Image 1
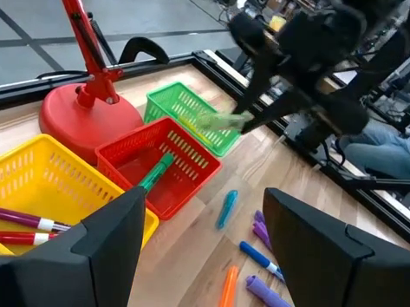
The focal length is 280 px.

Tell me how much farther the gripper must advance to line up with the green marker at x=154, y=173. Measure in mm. 256 mm
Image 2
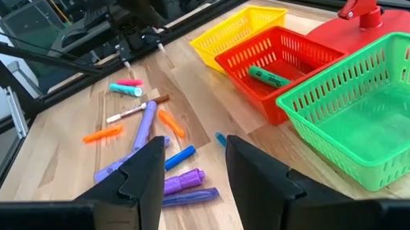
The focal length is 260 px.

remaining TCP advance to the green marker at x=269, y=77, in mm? 265 mm
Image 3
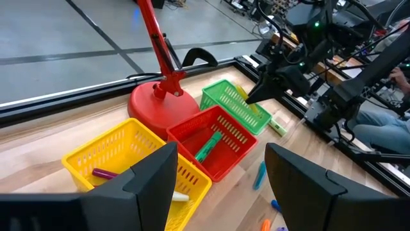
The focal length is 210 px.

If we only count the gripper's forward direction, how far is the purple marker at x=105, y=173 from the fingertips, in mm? 139 mm
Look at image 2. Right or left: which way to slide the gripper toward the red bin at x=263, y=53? right
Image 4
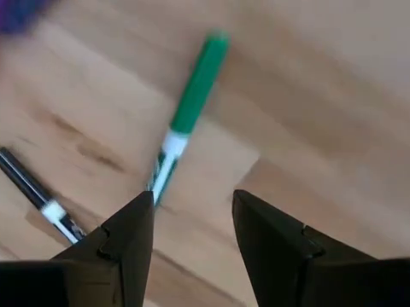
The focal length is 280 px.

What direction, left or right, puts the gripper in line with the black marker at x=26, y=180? left
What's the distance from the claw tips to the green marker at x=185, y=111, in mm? 45 mm
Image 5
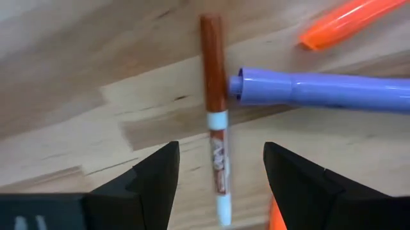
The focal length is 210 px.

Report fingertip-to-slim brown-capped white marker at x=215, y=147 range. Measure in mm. 14 mm
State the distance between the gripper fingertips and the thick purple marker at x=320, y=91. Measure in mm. 56 mm
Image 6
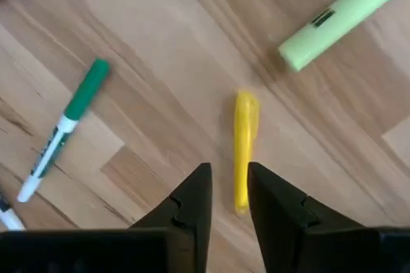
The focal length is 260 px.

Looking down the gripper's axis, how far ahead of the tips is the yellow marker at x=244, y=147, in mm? 62 mm
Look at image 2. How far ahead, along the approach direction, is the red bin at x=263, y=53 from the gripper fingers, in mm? 321 mm
